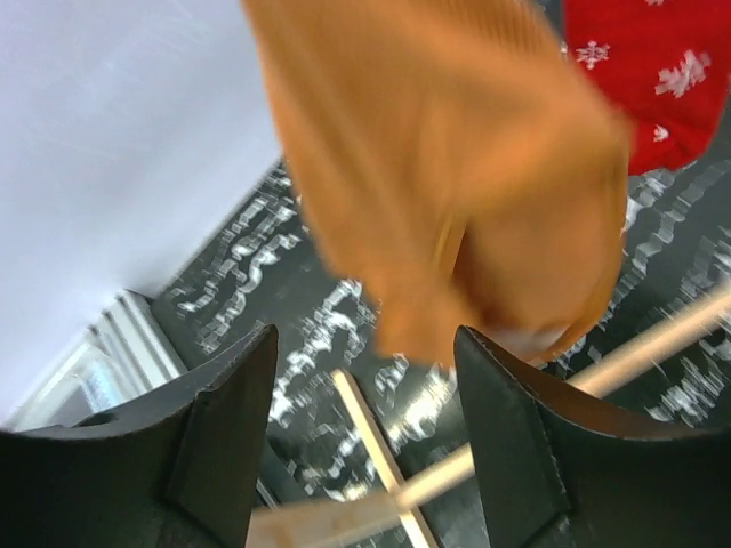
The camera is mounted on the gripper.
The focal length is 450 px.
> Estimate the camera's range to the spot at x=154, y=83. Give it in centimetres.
50 centimetres
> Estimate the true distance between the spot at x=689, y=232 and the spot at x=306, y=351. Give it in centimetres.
40 centimetres
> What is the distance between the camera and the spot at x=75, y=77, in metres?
0.45 metres
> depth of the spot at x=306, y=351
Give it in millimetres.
506 millimetres
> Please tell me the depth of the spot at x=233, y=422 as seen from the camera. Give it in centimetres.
10 centimetres
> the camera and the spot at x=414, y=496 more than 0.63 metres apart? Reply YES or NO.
NO
